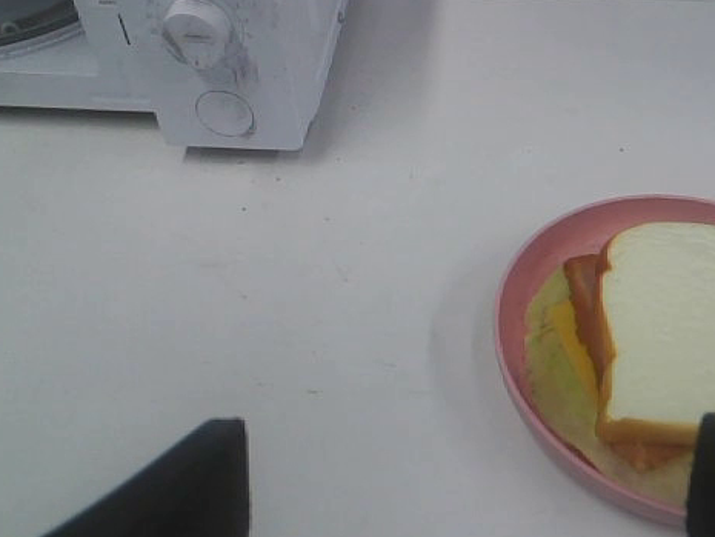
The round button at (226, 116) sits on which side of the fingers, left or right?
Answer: That's left.
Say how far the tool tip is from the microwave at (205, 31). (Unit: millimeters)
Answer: About 398 millimeters from the microwave at (205, 31).
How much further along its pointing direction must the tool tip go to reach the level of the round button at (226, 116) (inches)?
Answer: Approx. 16.3 inches.
